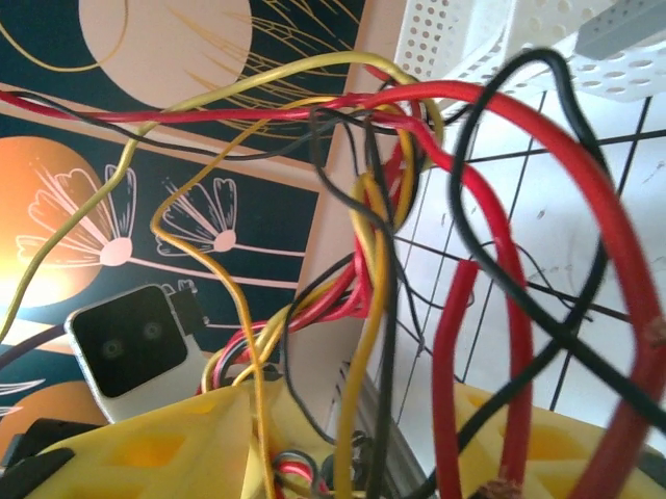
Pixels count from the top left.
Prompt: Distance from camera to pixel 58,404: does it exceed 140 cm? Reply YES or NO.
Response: NO

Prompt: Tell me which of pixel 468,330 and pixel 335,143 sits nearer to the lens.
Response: pixel 468,330

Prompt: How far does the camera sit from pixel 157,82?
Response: roughly 63.3 cm

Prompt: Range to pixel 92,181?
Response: roughly 63.4 cm

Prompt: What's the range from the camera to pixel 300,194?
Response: roughly 68.9 cm

